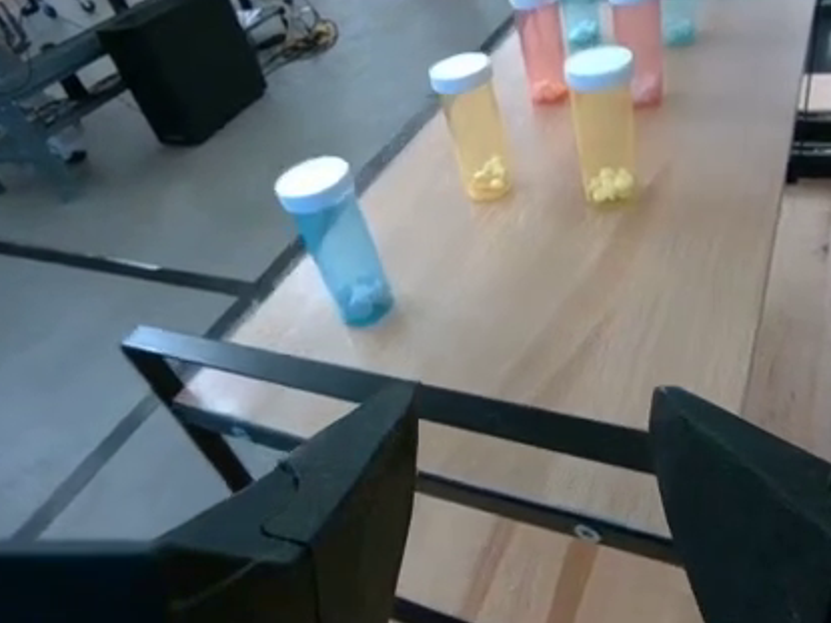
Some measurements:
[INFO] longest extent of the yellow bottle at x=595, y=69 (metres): 0.063
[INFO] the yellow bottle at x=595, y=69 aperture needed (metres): 0.023
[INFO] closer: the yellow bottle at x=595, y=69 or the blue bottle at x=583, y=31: yellow bottle
